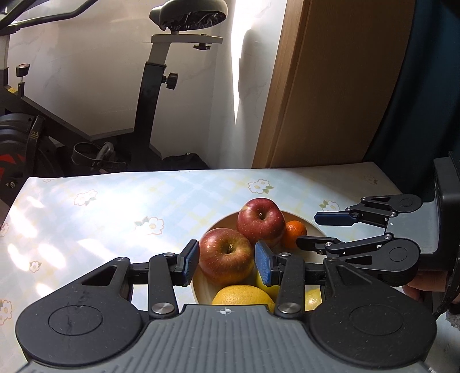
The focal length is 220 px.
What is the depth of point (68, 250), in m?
0.24
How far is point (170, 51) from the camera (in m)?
0.71
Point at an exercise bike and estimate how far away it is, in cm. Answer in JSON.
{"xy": [53, 148], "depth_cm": 57.5}
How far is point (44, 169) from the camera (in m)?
0.57
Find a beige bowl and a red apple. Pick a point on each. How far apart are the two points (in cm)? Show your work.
Beige bowl: pixel (205, 290), depth ≈ 21.8 cm
Red apple: pixel (261, 220), depth ≈ 24.9 cm
Offset across the image ≈ 9.8 cm
Depth offset = 24.9 − 21.8 = 3.1 cm
Straight-line distance = √(offset across the image² + depth offset²) = √(9.8² + 3.1²) = 10.3 cm
